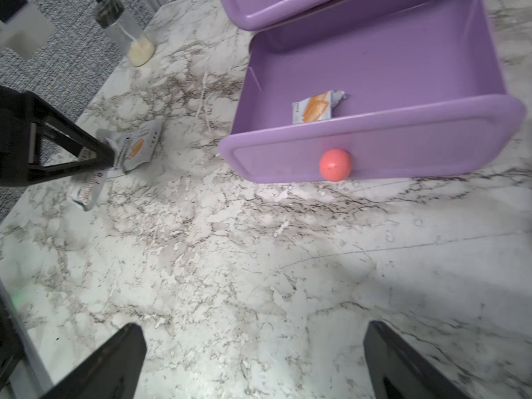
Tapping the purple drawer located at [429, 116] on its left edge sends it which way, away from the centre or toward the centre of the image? Away from the centre
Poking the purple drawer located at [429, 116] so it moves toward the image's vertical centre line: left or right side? Right
